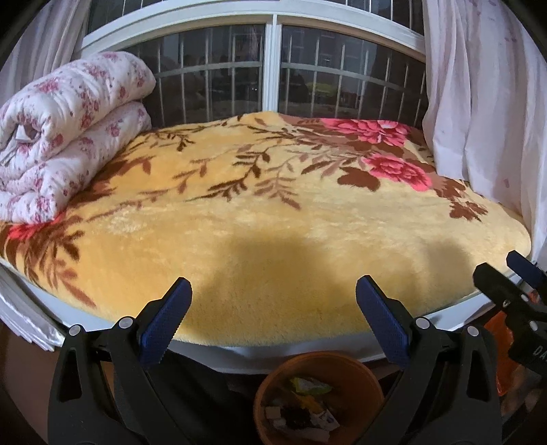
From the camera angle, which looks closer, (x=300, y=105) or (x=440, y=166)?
(x=440, y=166)

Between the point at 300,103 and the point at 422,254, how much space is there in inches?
30.99

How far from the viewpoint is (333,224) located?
0.245 metres

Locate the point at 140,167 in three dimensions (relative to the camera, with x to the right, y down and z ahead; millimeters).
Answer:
(-295, -119, 382)

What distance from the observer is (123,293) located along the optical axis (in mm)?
158

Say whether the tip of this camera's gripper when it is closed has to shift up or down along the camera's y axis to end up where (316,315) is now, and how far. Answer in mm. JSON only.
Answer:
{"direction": "down", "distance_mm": 46}

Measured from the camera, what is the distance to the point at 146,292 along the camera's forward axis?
0.162 metres

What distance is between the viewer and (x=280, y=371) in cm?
30.8

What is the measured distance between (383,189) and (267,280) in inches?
12.61

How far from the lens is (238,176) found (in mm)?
361

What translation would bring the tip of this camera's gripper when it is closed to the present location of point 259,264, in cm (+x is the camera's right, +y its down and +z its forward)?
(-1.5, 0.5, 6.6)

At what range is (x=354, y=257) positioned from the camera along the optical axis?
0.653 ft

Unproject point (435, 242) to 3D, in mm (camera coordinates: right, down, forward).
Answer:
(217, 28, 225)

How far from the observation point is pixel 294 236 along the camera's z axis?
22.8cm

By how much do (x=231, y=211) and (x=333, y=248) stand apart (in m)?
0.135

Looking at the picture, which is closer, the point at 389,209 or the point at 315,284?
the point at 315,284

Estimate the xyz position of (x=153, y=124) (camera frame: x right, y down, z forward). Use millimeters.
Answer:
(-559, -447, 772)

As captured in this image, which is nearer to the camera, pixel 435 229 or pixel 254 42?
pixel 435 229

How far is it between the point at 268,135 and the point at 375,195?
340mm

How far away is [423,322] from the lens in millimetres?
63

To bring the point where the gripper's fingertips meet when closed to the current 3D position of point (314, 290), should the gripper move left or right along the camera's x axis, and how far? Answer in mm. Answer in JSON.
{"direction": "right", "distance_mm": 35}

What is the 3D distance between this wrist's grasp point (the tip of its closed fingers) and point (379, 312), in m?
0.069

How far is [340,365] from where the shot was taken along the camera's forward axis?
0.339 meters

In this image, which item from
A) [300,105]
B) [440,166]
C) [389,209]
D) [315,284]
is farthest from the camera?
[300,105]

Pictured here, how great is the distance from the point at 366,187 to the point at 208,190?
0.954 ft

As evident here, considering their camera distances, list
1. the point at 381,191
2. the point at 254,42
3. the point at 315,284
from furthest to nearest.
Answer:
the point at 254,42 → the point at 381,191 → the point at 315,284

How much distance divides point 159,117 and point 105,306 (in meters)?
0.891
